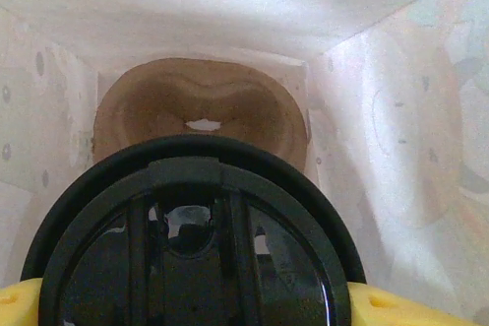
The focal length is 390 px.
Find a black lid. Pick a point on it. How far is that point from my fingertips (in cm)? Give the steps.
Where the fingertips would meet: at (192, 302), depth ≈ 9.3 cm
Black lid: at (194, 275), depth ≈ 8.6 cm
Ahead = object depth - fingertip depth = 8.6 - 9.3 = -0.7 cm
Right of the fingertips ≈ 0.0 cm
Down from the fingertips ≈ -0.9 cm
Straight-line distance = sqrt(ahead^2 + right^2 + down^2) = sqrt((-0.7)^2 + 0.0^2 + (-0.9)^2) = 1.1 cm
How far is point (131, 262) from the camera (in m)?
0.086
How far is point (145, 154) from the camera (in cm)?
9.9
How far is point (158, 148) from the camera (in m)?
0.099
